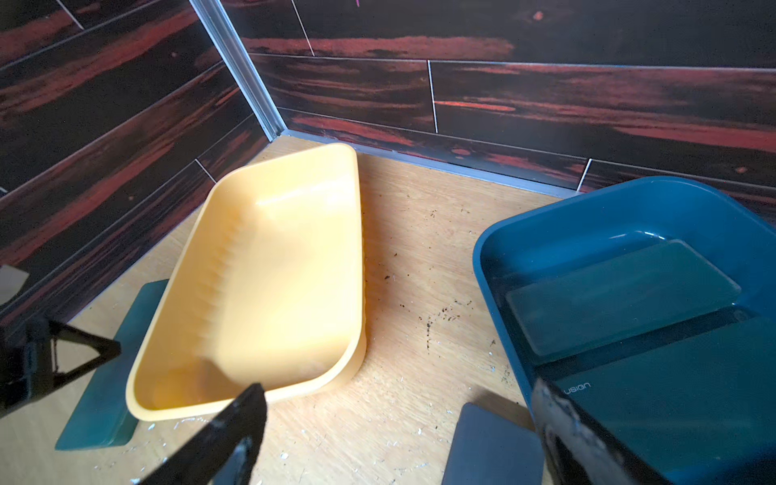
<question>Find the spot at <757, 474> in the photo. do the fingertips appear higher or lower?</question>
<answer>higher</answer>
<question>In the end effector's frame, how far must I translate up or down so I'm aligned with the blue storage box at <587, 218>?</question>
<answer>down: 2.4 centimeters</answer>
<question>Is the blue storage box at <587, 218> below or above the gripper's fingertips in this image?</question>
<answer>above</answer>
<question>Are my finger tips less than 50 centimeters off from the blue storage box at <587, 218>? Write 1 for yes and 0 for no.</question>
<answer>1</answer>
